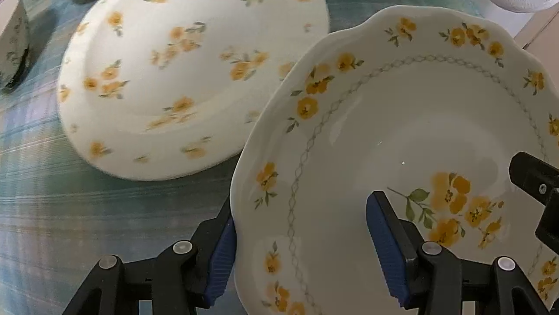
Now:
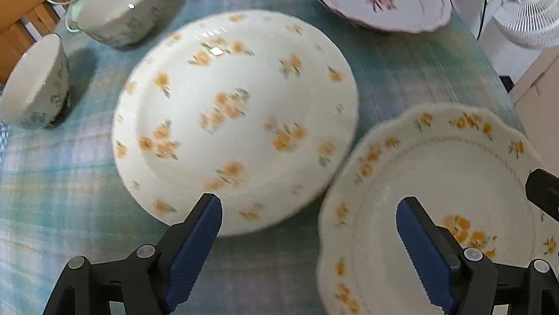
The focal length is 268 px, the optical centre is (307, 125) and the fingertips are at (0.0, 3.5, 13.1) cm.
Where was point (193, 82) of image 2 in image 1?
[148, 19]
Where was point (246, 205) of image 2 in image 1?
[190, 141]
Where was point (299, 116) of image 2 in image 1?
[260, 42]
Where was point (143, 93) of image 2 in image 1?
[94, 33]
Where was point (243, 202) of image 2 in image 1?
[188, 137]
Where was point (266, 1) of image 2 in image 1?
out of view
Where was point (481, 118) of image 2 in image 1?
[487, 33]
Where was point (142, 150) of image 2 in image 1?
[85, 91]
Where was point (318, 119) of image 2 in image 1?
[281, 41]
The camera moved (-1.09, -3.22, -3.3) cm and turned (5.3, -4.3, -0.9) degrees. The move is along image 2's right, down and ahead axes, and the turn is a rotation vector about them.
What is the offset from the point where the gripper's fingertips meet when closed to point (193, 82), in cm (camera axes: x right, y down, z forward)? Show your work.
In image 1: (148, 19)
Lens distortion: too large to triangulate
Estimated depth ≈ 23.2 cm
Right of the camera ≈ -10.6 cm
Down from the camera ≈ -3.9 cm
Offset = (right, down, depth) - fingertips = (-10.6, -3.9, 23.2) - (0.0, 3.5, 13.1) = (-10.6, -7.4, 10.1) cm
Is that point where the fingertips would close? no
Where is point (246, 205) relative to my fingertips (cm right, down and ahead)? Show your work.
In image 1: (190, 141)
Lens distortion: too large to triangulate
Estimated depth ≈ 16.0 cm
Right of the camera ≈ -3.8 cm
Down from the camera ≈ 5.1 cm
Offset = (right, down, depth) - fingertips = (-3.8, 5.1, 16.0) - (0.0, 3.5, 13.1) = (-3.8, 1.6, 2.9) cm
Is that point where the fingertips would close? no
